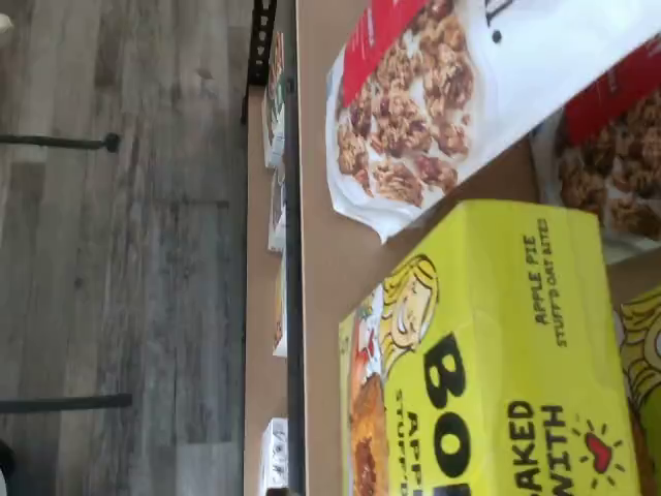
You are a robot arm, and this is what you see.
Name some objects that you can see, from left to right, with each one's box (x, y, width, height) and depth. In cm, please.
- white box: [259, 417, 29, 79], 74.5 cm
- granola bag: [325, 0, 336, 241], 26.6 cm
- yellow snack box: [340, 200, 299, 296], 17.5 cm
- granola bag: [532, 36, 129, 226], 32.8 cm

